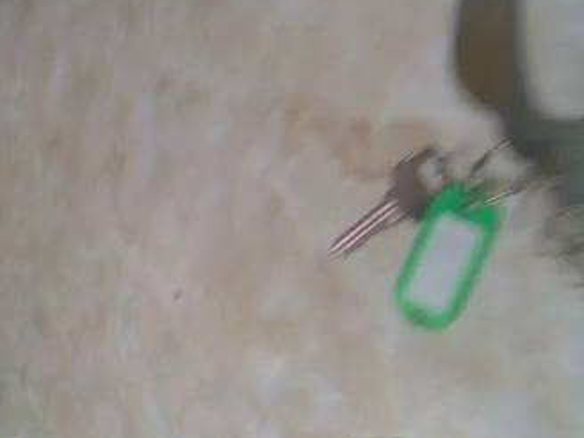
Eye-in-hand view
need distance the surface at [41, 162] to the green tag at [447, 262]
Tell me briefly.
The distance is about 297 millimeters.

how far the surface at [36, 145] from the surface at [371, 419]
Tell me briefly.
approx 305 millimeters

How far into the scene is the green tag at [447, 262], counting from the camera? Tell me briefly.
The depth is 236 millimeters.

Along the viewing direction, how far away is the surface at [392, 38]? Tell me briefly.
Around 264 millimeters.

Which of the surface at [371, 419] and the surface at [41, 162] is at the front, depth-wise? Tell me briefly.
It looks like the surface at [371, 419] is nearer.

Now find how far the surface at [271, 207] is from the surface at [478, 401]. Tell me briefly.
It comes to 113 millimeters.

